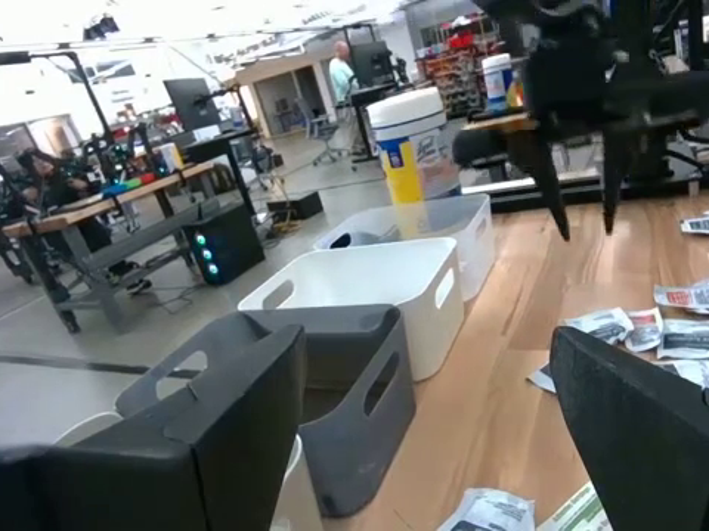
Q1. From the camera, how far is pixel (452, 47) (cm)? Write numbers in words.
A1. five hundred fifteen centimetres

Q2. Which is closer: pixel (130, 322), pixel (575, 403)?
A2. pixel (575, 403)

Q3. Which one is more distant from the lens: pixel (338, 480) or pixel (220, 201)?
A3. pixel (220, 201)

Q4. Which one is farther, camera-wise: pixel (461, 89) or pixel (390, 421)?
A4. pixel (461, 89)

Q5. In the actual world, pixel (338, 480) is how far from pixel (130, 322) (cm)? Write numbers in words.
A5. three hundred fifty-one centimetres

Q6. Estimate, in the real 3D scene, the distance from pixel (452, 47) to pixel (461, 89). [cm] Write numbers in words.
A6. forty-four centimetres

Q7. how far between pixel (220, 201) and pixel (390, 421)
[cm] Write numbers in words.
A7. three hundred fifty-three centimetres

